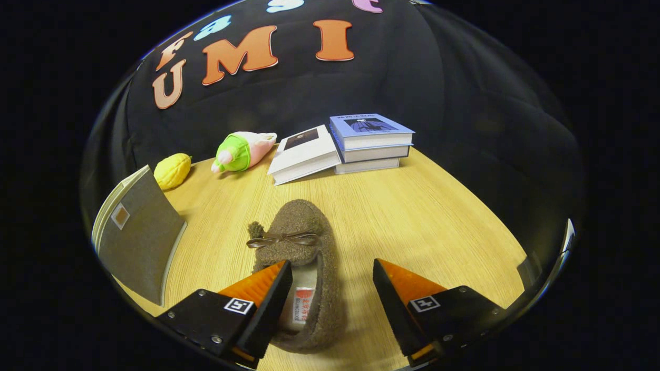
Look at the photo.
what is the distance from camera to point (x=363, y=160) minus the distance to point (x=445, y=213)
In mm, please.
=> ~121 millimetres
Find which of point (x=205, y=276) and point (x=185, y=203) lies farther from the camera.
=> point (x=185, y=203)
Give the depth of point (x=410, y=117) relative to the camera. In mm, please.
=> ~692 millimetres
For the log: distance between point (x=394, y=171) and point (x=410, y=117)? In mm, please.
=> ~499 millimetres
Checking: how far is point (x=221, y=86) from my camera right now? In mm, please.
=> ~501 millimetres
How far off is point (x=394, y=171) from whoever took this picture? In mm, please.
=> ~392 millimetres
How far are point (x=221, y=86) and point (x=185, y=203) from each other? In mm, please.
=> ~568 millimetres
